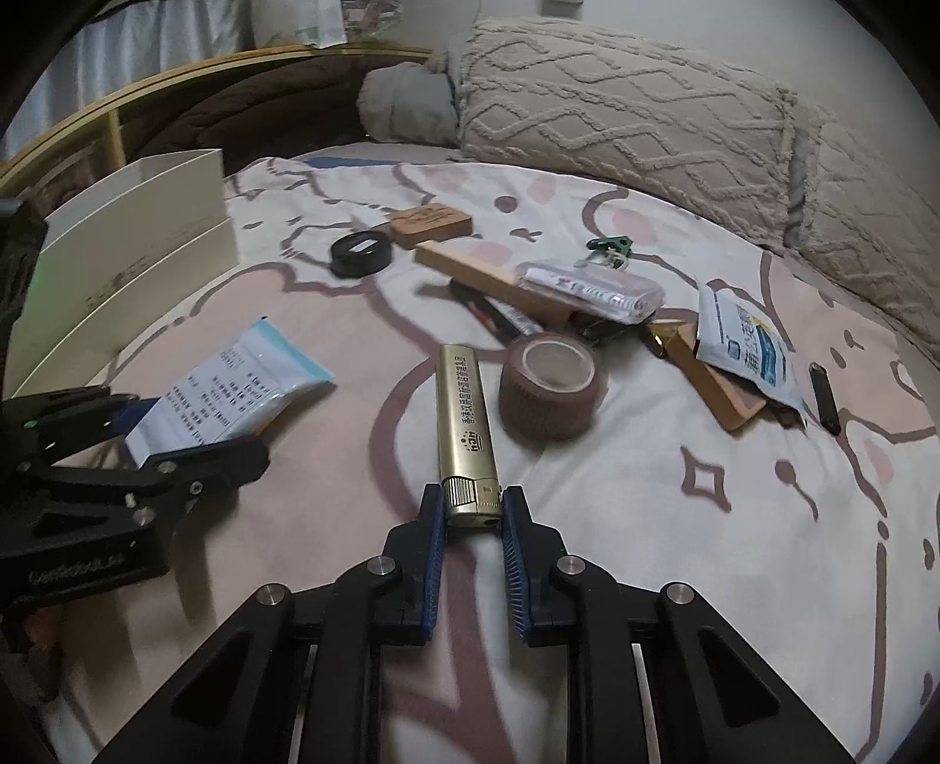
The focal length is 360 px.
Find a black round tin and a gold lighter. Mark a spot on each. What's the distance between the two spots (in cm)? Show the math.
Black round tin: at (360, 253), depth ≈ 23.2 cm
Gold lighter: at (462, 406), depth ≈ 13.8 cm
Offset in the image plane ≈ 13.1 cm
Depth offset = 23.2 - 13.8 = 9.4 cm
Distance = √(offset in the image plane² + depth offset²) = √(13.1² + 9.4²) = 16.1 cm
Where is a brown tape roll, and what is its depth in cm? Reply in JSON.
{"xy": [553, 388], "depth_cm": 12.8}
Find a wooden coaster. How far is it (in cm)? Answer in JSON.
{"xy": [432, 224], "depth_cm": 27.1}
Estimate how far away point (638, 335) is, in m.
0.192
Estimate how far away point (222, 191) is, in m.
0.218
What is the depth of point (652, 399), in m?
0.156
